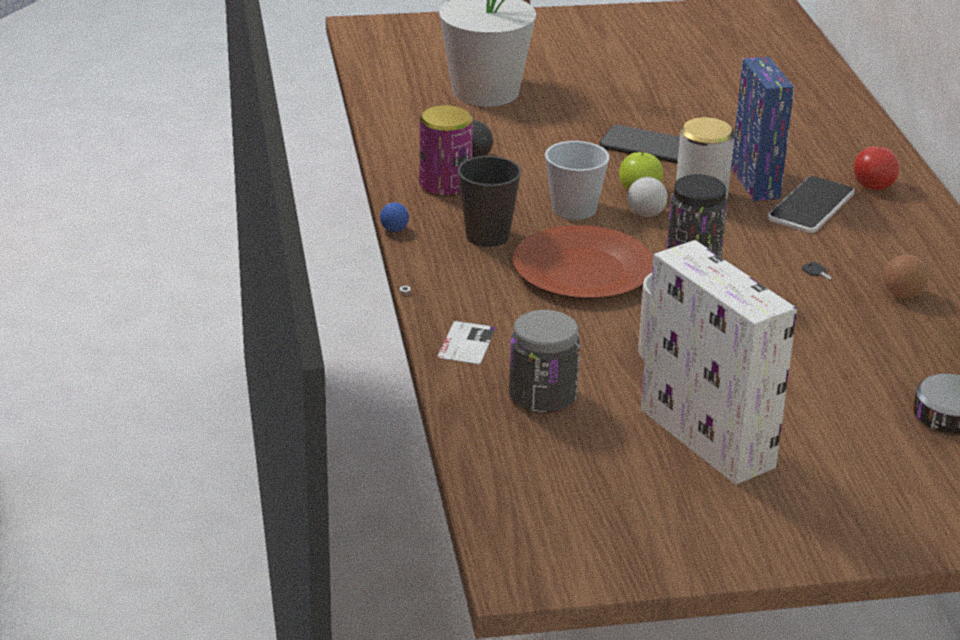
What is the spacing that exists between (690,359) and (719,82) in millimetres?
998

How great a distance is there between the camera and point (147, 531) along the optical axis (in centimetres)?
307.7

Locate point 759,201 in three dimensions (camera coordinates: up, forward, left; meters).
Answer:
(0.168, 2.656, -0.396)

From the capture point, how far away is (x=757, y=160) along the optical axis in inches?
103.37

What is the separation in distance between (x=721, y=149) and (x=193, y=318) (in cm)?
139.2

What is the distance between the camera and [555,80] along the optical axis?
2982 mm

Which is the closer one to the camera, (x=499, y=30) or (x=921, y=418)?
(x=921, y=418)

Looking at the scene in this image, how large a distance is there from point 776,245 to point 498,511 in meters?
0.707

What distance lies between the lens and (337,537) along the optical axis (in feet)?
10.087

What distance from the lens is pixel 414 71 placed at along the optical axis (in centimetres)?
299.9

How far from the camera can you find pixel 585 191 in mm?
2569

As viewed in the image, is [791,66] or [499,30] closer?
[499,30]

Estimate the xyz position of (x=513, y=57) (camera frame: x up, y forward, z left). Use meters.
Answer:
(0.399, 2.853, -0.051)

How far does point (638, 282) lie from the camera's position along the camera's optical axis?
2431mm

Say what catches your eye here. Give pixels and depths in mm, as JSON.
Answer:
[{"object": "box", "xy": [717, 360], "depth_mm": 2055}, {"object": "key", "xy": [815, 270], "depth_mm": 2489}]

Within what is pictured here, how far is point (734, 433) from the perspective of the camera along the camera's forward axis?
2067 millimetres

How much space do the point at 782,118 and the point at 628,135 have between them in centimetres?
28.8

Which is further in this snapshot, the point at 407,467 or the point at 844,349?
the point at 407,467
